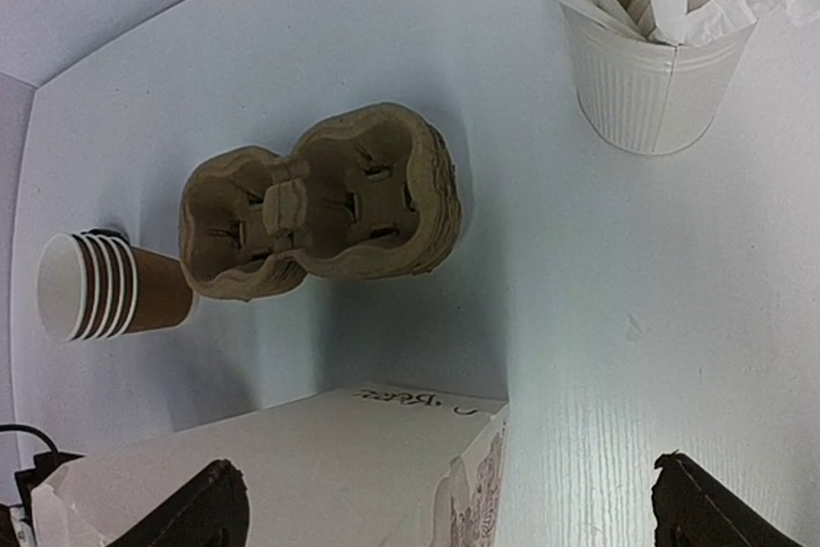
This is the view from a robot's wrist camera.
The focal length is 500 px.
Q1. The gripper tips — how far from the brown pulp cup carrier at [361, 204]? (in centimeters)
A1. 26.9

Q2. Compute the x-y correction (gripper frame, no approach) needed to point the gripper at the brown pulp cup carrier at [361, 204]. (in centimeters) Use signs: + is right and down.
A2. (-5.9, 4.1)

